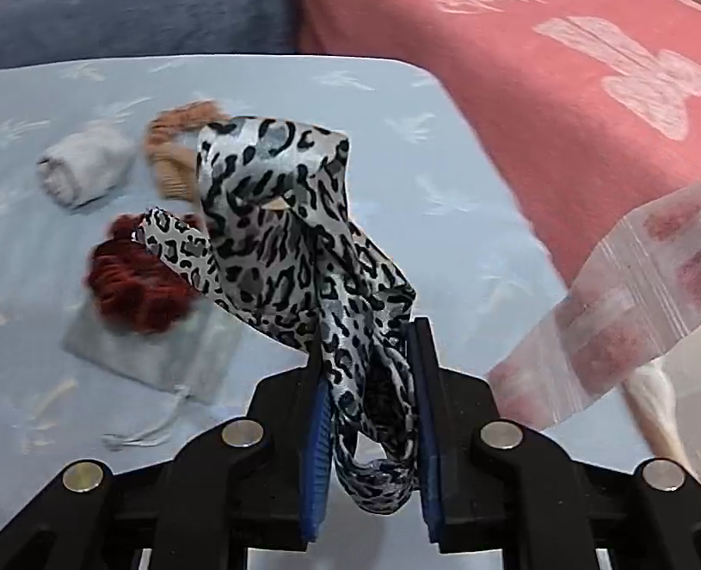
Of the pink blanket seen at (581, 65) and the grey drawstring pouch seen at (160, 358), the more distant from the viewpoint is the pink blanket.
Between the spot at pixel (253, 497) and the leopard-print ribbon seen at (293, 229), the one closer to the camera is the spot at pixel (253, 497).
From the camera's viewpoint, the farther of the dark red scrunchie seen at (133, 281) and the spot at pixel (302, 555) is the dark red scrunchie seen at (133, 281).
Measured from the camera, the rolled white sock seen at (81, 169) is 30.1 centimeters away.
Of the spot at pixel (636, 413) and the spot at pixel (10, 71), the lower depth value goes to the spot at pixel (636, 413).
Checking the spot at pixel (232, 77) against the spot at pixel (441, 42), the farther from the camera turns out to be the spot at pixel (441, 42).
